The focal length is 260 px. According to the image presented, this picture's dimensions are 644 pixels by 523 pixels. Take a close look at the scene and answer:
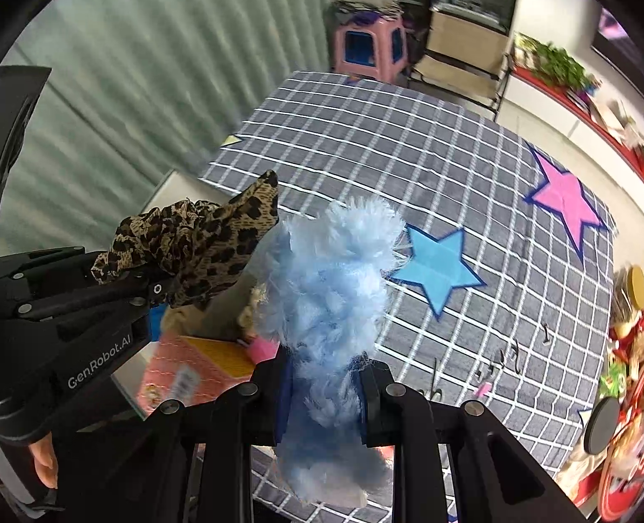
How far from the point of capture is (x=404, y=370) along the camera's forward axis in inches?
11.01

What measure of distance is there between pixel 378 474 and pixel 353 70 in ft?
5.252

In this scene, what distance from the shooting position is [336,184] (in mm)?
376

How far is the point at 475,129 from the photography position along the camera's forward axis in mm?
369

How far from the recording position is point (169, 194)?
1.110 feet

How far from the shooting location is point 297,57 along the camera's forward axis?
3.291 feet

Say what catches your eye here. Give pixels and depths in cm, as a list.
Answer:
- fluffy light-blue scrunchie (332, 298): 9.8 cm

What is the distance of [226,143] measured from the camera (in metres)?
0.451

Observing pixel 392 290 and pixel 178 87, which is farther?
pixel 178 87

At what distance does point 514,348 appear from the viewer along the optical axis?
260mm

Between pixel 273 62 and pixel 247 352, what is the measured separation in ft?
3.975

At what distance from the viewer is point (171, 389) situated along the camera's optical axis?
16.4 centimetres

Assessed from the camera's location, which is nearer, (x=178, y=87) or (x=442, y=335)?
(x=442, y=335)

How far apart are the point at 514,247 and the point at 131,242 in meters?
0.430

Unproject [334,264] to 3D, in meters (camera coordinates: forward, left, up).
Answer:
(0.099, -0.005, -0.001)

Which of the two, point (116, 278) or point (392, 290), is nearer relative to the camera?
point (116, 278)

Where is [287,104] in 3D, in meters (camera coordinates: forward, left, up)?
(0.461, 0.071, 0.327)
